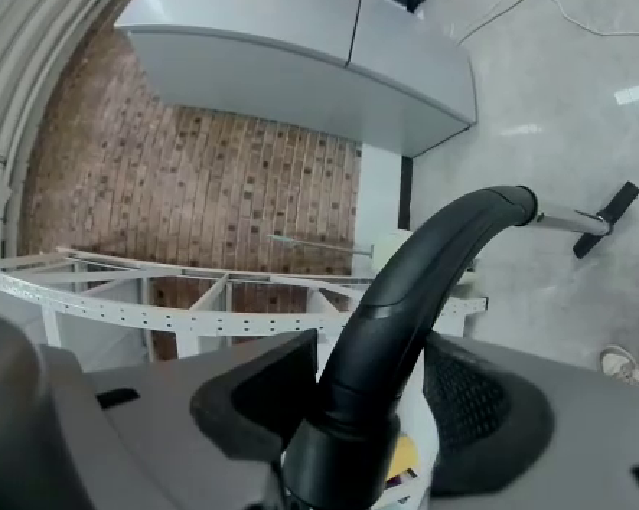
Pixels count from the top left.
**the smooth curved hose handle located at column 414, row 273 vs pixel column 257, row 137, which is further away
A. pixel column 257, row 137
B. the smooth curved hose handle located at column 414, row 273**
A

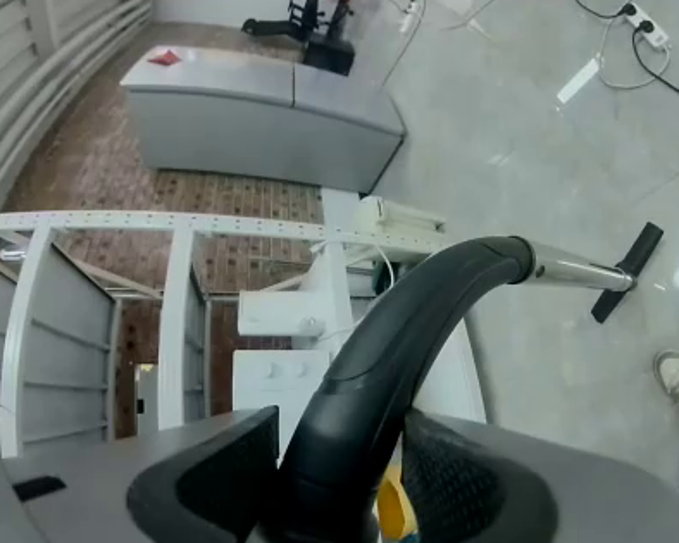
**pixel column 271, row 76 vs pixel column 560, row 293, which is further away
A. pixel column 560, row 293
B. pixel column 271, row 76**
B

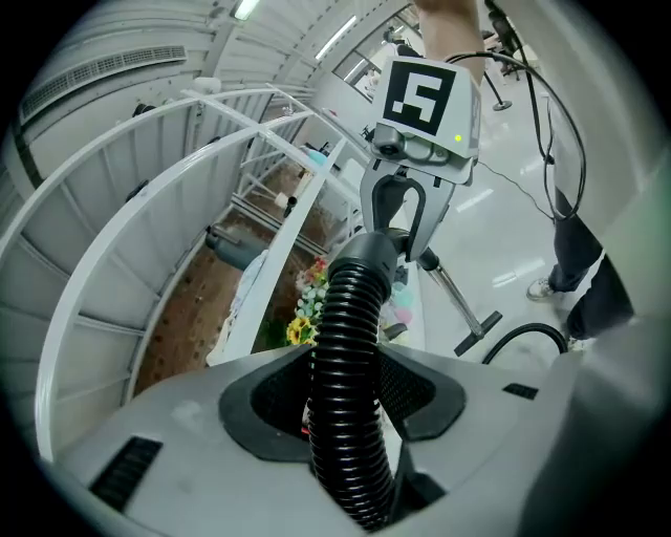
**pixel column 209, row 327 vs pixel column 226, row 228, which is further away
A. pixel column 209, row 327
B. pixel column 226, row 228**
A

